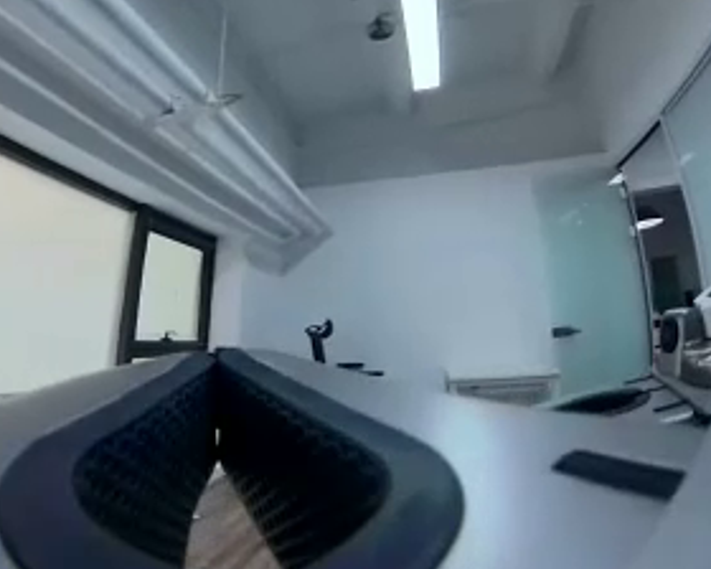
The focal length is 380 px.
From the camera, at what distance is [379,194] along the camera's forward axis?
383.0 centimetres

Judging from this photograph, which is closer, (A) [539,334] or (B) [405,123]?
(A) [539,334]

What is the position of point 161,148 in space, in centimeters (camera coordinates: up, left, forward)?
(72.8, 104.7, 183.3)

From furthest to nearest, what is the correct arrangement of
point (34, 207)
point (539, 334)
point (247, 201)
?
point (539, 334) → point (247, 201) → point (34, 207)

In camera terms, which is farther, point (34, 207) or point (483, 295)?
point (483, 295)

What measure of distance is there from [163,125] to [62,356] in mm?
1293

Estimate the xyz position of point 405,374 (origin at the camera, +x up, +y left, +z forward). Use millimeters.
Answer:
(-777, -436, 3589)

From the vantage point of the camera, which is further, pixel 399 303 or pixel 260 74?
pixel 399 303

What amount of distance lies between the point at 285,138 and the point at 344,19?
1.409 meters

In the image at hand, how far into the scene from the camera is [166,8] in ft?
5.239

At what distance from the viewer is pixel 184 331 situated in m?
2.675

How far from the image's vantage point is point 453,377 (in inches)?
138.31

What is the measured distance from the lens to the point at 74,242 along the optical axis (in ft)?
5.319

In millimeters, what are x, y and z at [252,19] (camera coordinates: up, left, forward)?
(1977, 656, 2363)

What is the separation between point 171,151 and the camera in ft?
6.237

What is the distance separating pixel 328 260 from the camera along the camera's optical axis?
12.559 ft

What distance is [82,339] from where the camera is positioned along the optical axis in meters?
1.726

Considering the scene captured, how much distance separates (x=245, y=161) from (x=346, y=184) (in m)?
1.954

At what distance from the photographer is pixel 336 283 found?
3.780 m

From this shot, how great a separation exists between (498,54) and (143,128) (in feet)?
10.822

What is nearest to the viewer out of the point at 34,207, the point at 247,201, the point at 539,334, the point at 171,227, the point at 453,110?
the point at 34,207

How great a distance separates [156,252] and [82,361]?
0.860 meters

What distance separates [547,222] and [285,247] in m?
2.446
